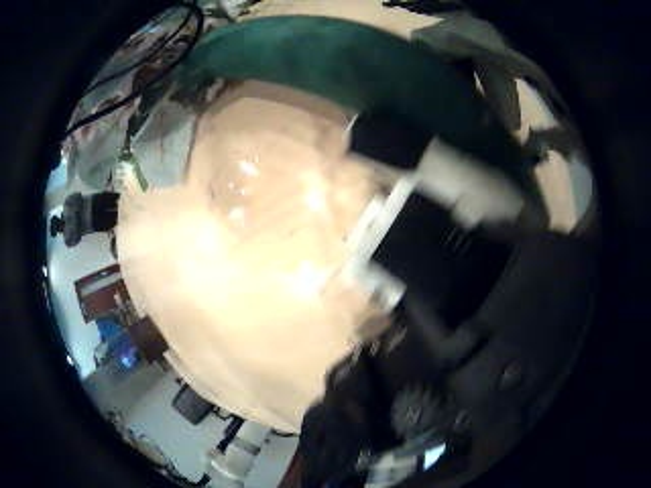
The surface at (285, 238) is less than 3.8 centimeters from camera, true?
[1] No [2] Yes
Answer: [1] No
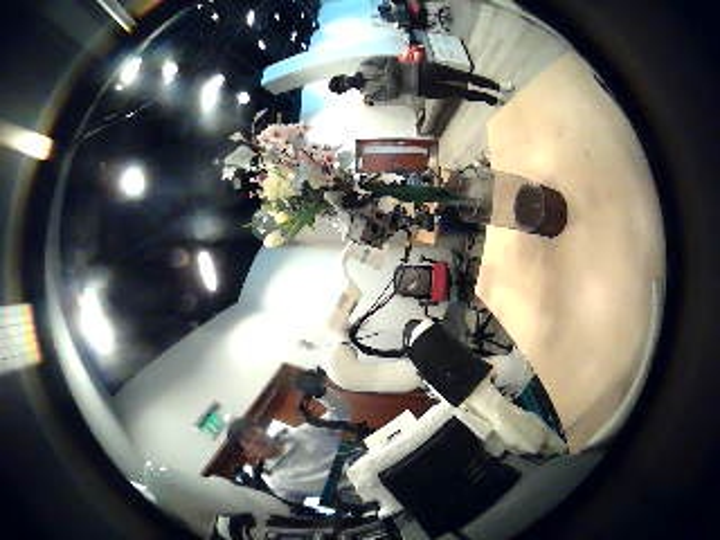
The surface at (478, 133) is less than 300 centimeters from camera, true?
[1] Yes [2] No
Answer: [1] Yes
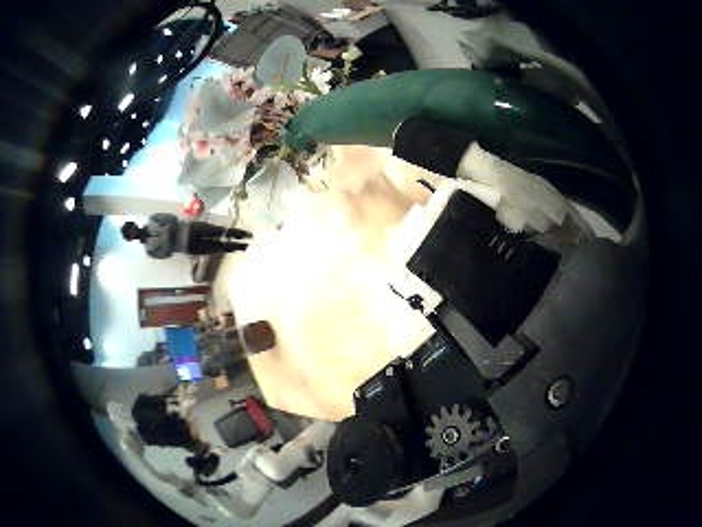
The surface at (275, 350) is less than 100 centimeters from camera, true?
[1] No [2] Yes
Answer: [2] Yes
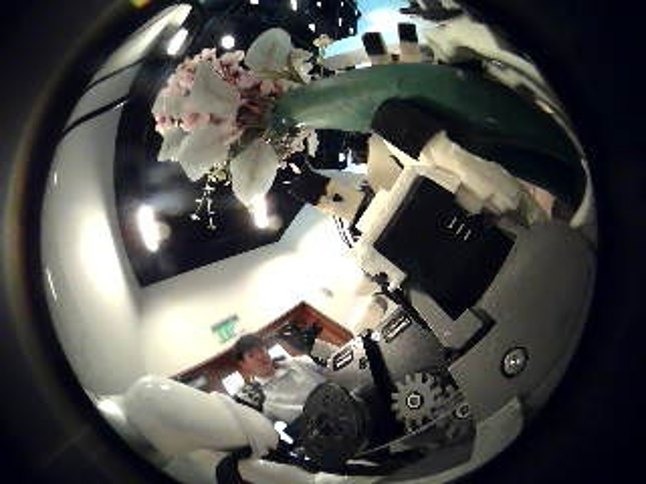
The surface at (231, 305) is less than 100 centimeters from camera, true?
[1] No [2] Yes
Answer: [1] No
